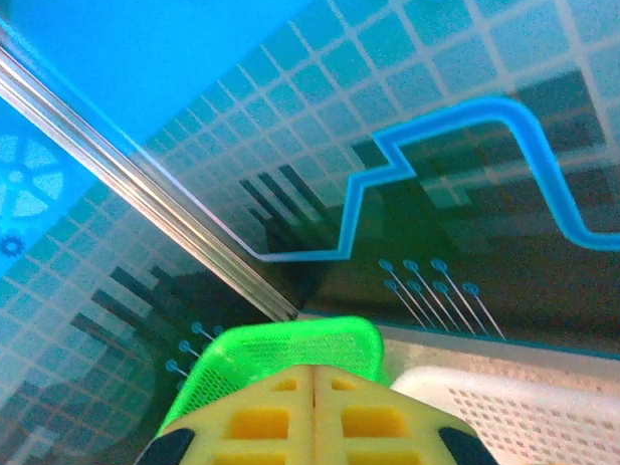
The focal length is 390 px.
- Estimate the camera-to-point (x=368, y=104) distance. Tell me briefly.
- I'd estimate 30.0 centimetres.
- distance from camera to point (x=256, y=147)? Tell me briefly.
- I'd estimate 41.7 centimetres.
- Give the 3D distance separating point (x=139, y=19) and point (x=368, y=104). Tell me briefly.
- I'd say 22.5 centimetres.
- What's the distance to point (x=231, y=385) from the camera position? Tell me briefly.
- Somewhere near 66.7 centimetres.
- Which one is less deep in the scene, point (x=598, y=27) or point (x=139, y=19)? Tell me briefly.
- The closer one is point (x=598, y=27).
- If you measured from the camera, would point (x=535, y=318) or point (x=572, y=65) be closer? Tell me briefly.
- Point (x=572, y=65) is closer to the camera.
